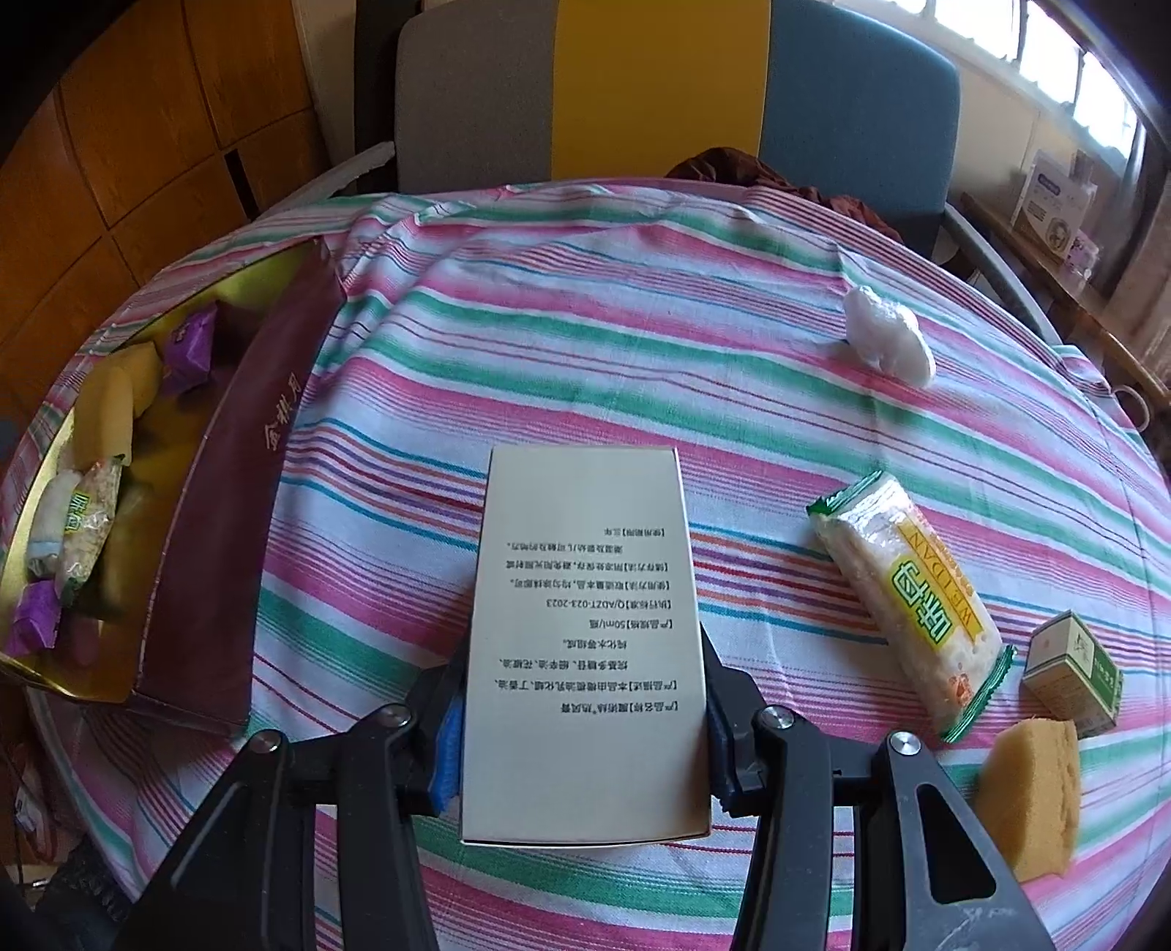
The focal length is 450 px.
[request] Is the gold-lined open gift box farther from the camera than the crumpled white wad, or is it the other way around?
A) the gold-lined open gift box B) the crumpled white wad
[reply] B
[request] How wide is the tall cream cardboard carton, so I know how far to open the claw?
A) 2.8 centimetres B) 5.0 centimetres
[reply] B
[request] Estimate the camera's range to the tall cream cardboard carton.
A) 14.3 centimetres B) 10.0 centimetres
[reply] B
